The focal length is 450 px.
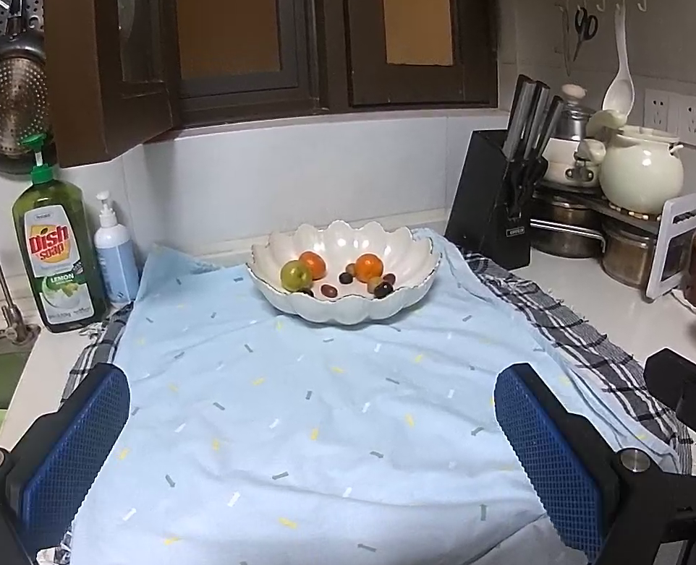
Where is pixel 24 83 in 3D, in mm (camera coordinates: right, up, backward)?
(-464, 279, -468)

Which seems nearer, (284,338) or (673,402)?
(673,402)

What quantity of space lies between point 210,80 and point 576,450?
843 millimetres

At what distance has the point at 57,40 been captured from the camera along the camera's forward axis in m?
0.305

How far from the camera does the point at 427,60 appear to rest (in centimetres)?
81.6

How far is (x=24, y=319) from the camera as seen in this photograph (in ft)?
1.917

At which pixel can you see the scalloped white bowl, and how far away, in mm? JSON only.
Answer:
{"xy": [344, 280], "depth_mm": 699}

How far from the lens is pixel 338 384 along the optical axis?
0.488 meters

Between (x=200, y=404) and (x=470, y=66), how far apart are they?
82.3cm

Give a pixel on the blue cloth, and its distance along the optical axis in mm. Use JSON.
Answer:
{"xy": [317, 443], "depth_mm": 405}

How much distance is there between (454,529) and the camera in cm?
30.8

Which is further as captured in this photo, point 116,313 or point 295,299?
point 116,313

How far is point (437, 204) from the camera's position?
0.868 metres

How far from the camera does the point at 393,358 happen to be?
0.531 m

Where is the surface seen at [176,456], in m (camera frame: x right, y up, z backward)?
(-0.158, -0.169, -0.379)

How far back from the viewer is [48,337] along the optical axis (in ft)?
1.835

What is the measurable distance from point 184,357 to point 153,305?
165 millimetres

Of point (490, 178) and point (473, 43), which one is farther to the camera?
point (473, 43)

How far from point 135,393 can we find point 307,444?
213 millimetres
